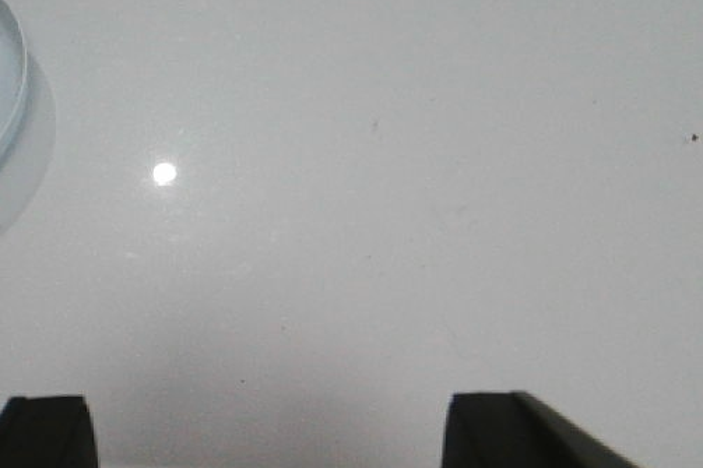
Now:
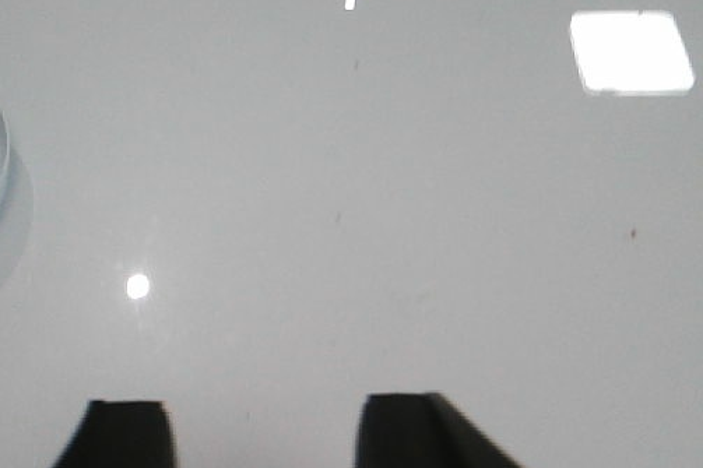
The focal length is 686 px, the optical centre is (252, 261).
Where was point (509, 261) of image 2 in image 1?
[555, 168]
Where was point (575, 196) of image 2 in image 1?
[628, 95]
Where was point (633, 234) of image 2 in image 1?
[694, 138]
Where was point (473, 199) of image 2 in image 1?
[518, 101]
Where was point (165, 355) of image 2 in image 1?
[197, 270]
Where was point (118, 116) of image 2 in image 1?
[138, 19]
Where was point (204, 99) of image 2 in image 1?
out of view
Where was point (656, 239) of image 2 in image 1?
out of view
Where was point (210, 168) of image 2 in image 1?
[237, 74]
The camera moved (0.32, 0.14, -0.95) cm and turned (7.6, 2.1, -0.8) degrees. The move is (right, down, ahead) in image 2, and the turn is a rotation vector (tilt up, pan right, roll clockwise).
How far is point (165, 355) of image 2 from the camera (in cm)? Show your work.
Match in image 1: (197, 270)
Lens distortion: small
Corrected for the turn = (197, 270) rotated by (-7.6, -2.1, 0.8) degrees = (170, 361)
Parallax in y = 361 − 355 = 6 px, too small to triangulate
Depth ≈ 33.6 cm
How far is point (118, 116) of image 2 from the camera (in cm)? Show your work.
Match in image 1: (138, 19)
Lens distortion: small
Corrected for the turn = (138, 19) rotated by (-7.6, -2.1, 0.8) degrees = (119, 114)
Parallax in y = 114 − 116 = -2 px, too small to triangulate
Depth ≈ 43.2 cm
